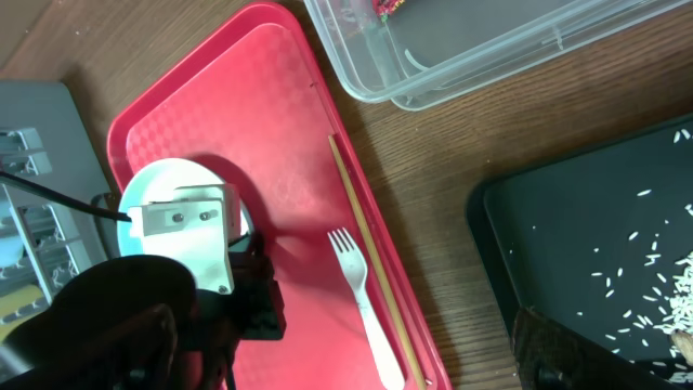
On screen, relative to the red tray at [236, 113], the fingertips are lower.
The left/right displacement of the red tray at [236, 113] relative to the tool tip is 108 millimetres to the left.
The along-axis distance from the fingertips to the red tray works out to 278 millimetres.
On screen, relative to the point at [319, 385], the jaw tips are higher.
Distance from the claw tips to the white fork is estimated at 222 millimetres.
